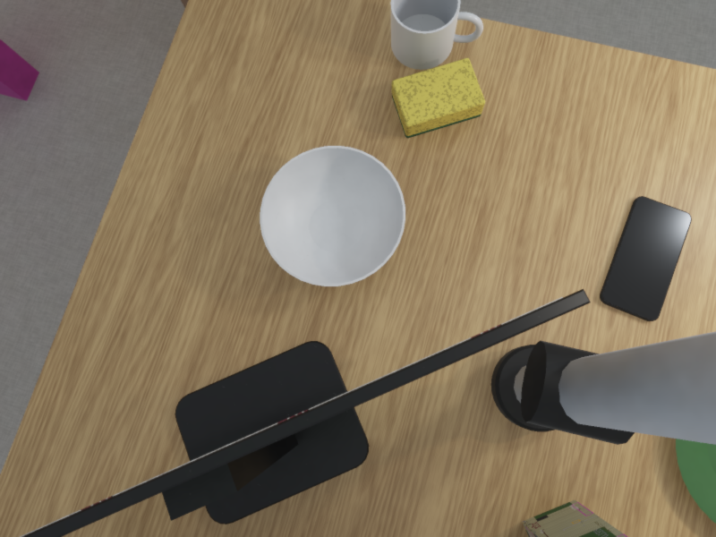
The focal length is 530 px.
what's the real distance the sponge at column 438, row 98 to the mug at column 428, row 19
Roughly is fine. about 15 cm
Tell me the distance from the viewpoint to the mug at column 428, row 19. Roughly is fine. about 78 cm
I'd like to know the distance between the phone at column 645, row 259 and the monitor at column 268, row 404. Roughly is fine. about 53 cm
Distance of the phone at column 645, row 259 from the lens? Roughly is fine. about 69 cm
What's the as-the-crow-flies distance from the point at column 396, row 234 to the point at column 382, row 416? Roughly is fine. about 24 cm
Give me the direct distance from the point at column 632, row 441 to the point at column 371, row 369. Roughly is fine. about 33 cm
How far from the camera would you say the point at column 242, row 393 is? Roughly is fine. about 68 cm
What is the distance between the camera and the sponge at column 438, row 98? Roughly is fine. about 72 cm
